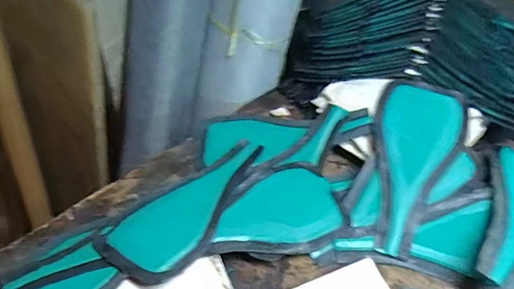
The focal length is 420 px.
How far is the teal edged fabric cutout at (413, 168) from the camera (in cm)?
47.3
